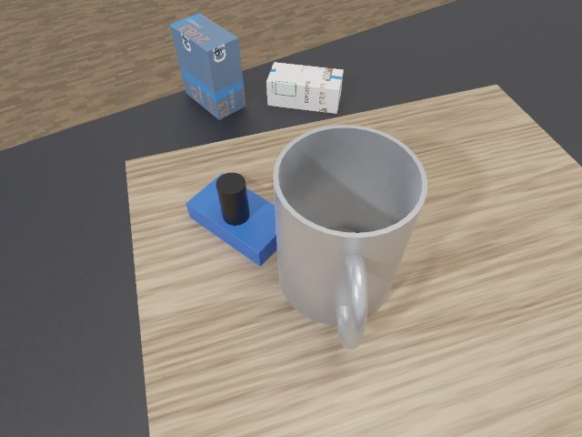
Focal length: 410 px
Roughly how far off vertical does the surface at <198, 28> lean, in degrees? 90
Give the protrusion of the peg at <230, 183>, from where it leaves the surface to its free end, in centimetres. 4
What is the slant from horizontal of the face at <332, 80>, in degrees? 0
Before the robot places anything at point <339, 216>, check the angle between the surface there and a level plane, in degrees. 90
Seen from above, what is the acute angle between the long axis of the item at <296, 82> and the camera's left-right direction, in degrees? 11
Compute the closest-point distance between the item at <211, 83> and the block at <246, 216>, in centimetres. 10
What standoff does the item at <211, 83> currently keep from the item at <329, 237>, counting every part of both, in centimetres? 18
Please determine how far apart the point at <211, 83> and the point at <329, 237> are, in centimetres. 26
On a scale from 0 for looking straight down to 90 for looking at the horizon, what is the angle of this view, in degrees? 38
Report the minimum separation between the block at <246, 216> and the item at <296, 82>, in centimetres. 13
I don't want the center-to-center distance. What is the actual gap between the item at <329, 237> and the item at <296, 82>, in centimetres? 16
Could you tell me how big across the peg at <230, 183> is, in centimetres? 2
